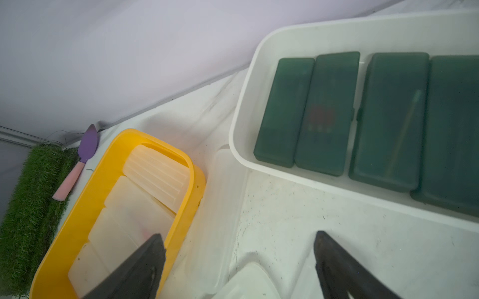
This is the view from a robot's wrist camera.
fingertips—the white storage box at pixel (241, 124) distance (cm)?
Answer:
21 cm
